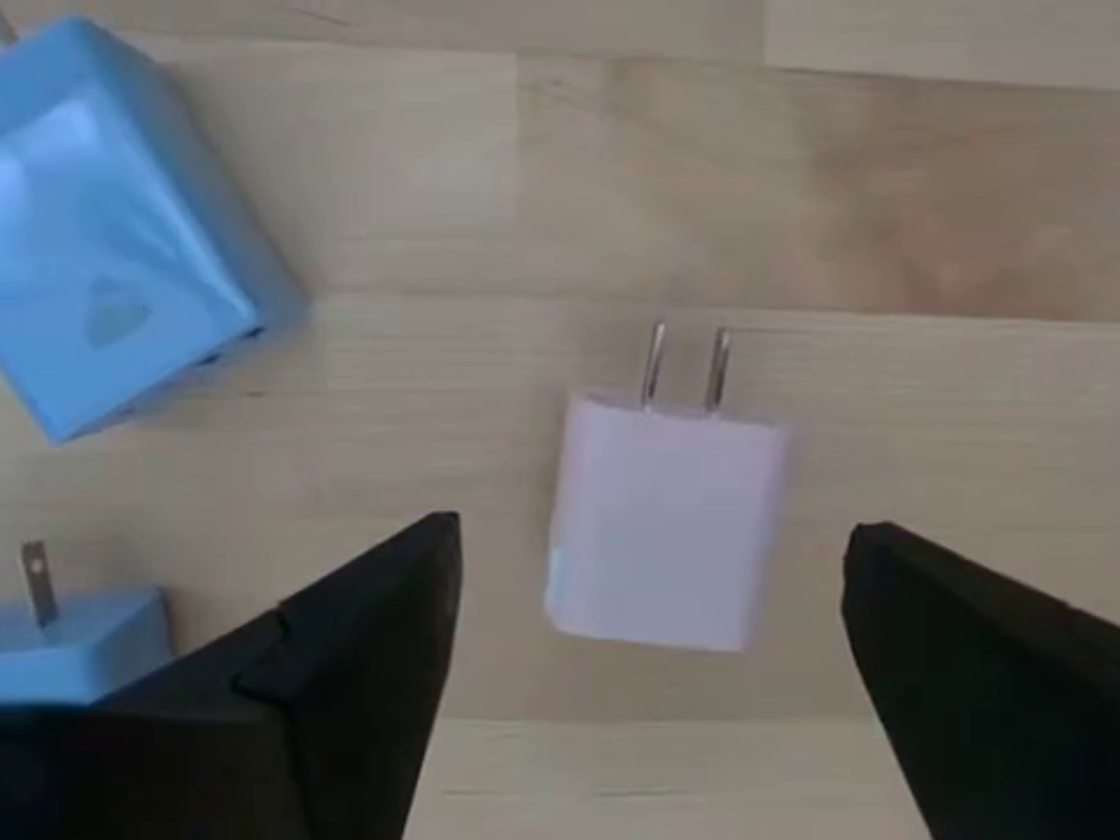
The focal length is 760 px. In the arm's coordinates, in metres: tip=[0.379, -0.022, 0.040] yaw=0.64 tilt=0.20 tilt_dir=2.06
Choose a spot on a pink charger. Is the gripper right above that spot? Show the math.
Pink charger: at (668, 519)
Spot straight below the gripper: (640, 491)
Error right in the picture ≈ 0.005 m
Error up in the picture ≈ -0.005 m
Picture right, in the arm's axes = (cos(yaw), sin(yaw)) = (cos(0.64), sin(0.64)) = (0.802, 0.597)
Picture up, in the arm's axes = (-sin(yaw), cos(yaw)) = (-0.597, 0.802)
Move = error right * picture right + error up * picture up = 0.005 * (0.802, 0.597) + (-0.005) * (-0.597, 0.802) = (0.007, -0.001) m
Target = tip + move = (0.379, -0.022) + (0.007, -0.001) = (0.386, -0.023) m
Distance to move = sqrt(0.007^2 + (-0.001)^2) = 0.007 m
Lined up (within 0.02 m)? 0.007 < 0.02, so yes
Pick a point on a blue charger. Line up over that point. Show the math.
Blue charger: at (66, 222)
Spot straight below the gripper: (640, 491)
Error right in the picture ≈ -0.096 m
Error up in the picture ≈ 0.047 m
Picture right, in the arm's axes = (cos(yaw), sin(yaw)) = (cos(0.64), sin(0.64)) = (0.802, 0.597)
Picture up, in the arm's axes = (-sin(yaw), cos(yaw)) = (-0.597, 0.802)
Move = error right * picture right + error up * picture up = -0.096 * (0.802, 0.597) + 0.047 * (-0.597, 0.802) = (-0.105, -0.020) m
Target = tip + move = (0.379, -0.022) + (-0.105, -0.020) = (0.274, -0.042) m
Distance to move = sqrt((-0.105)^2 + (-0.020)^2) = 0.107 m
Lined up before the move (within 0.02 m)? 0.107 >= 0.02, so no
